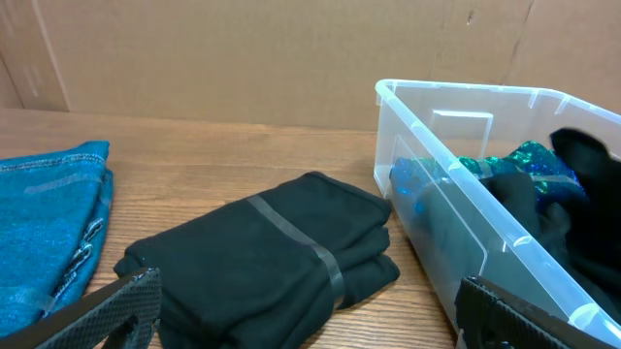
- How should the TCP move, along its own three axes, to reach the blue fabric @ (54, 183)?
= 26.9 centimeters to the left, 8.0 centimeters down, 21.8 centimeters forward
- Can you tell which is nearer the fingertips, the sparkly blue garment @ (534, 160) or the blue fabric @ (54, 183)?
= blue fabric
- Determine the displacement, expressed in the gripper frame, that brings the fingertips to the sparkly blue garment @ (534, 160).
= 30.0 centimeters to the right, 9.5 centimeters down, 31.7 centimeters forward
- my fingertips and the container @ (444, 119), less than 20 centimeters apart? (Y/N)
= N
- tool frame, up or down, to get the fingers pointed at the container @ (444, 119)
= down
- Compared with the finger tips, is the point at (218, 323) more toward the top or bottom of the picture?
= bottom
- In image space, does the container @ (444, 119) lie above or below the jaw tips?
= above
